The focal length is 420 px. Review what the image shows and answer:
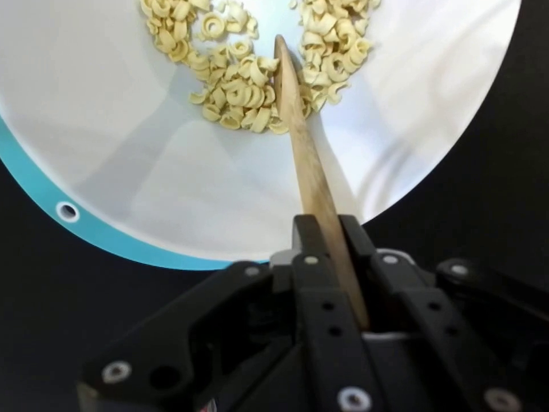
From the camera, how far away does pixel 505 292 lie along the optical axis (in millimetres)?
113

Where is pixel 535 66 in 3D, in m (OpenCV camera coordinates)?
(0.228, -0.122, 0.379)

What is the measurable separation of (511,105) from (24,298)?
0.543 meters

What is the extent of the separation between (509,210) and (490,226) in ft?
0.076

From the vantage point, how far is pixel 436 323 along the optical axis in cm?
9.4

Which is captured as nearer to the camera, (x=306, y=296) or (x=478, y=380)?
(x=478, y=380)

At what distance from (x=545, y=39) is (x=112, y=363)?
427 mm

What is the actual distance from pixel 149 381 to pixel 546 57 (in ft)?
1.397

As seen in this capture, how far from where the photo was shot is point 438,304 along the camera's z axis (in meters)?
0.101

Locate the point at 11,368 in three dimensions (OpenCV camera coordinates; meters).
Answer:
(-0.327, 0.201, 0.505)

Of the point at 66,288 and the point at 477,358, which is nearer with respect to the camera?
the point at 477,358

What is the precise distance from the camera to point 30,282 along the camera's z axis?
1.505ft

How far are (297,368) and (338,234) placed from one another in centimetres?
7.8

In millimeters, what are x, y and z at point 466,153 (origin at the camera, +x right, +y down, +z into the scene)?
(181, -50, 408)

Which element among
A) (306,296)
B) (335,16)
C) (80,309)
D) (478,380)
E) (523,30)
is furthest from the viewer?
(80,309)

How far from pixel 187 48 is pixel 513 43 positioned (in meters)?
0.278

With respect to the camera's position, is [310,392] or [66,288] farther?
[66,288]

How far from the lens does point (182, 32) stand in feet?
1.046

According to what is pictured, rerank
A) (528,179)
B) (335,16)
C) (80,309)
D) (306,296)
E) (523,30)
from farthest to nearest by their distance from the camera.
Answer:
1. (80,309)
2. (528,179)
3. (523,30)
4. (335,16)
5. (306,296)

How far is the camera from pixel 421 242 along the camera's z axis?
1.446ft

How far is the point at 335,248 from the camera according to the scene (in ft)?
0.509

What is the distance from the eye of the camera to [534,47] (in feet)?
1.225

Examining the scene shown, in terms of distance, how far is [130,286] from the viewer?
461 millimetres
